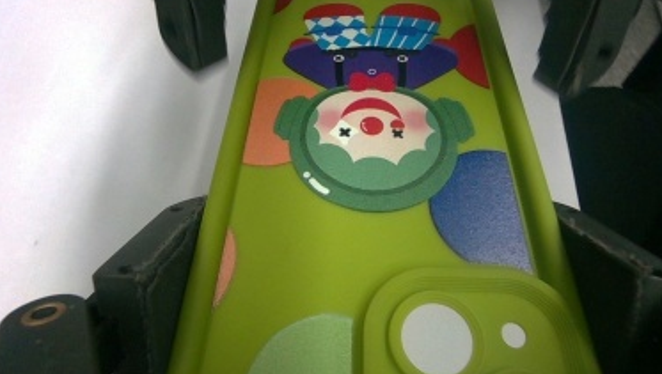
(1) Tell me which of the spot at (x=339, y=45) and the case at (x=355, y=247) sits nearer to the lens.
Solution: the case at (x=355, y=247)
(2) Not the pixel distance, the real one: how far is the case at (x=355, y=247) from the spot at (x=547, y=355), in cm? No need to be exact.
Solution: 4 cm
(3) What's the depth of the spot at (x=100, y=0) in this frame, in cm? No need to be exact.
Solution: 24 cm
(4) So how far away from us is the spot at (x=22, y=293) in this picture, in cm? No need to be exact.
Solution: 17 cm
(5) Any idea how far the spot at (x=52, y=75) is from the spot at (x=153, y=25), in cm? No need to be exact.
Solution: 6 cm
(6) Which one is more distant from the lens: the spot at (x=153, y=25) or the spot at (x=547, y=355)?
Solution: the spot at (x=153, y=25)
